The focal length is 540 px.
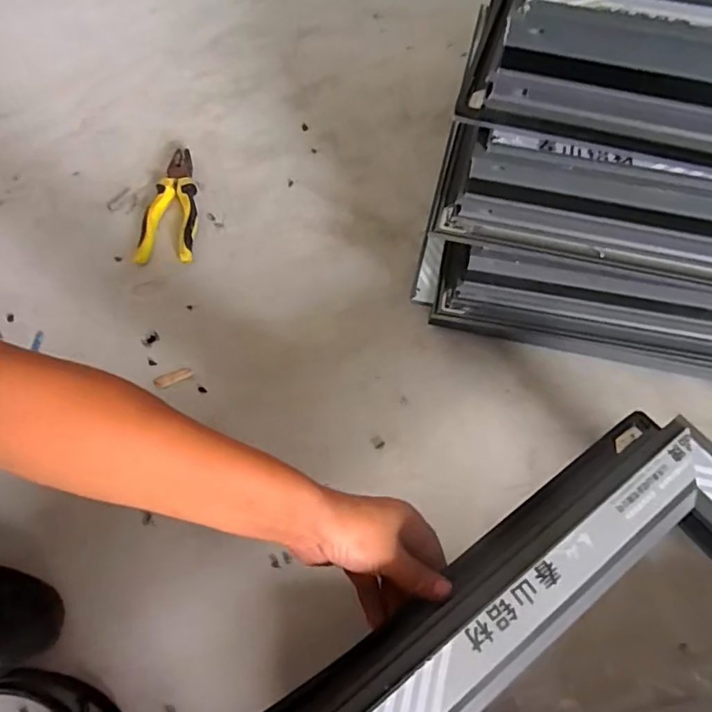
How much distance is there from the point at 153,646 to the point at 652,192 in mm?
552

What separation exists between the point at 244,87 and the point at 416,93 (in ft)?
0.86

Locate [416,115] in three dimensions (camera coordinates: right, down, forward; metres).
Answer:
(0.087, -0.346, 0.771)

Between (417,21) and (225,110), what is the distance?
37.1 centimetres

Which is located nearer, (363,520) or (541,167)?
(363,520)

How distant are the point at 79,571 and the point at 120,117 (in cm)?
63.7

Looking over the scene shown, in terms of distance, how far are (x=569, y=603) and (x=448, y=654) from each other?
0.08m

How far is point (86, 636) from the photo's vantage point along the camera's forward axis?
18.15 inches

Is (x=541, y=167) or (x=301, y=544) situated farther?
(x=541, y=167)

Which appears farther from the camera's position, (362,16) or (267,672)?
(362,16)

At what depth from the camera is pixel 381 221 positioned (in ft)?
2.30

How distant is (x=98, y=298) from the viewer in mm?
642

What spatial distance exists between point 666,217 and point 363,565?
0.35 meters

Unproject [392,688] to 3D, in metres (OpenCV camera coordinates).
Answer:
(0.021, 0.191, 0.309)

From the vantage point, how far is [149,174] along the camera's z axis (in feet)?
2.42

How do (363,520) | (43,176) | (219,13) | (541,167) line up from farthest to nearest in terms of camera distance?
(219,13) > (43,176) > (541,167) > (363,520)

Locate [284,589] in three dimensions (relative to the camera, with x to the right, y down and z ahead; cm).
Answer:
(-6.5, 21.1, 48.4)

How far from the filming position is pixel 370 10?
36.46 inches

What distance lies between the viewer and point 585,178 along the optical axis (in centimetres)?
41.5

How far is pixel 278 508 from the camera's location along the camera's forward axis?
0.35m

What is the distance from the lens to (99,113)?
80.0cm

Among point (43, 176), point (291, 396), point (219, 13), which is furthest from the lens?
point (219, 13)

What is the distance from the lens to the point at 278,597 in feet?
1.58
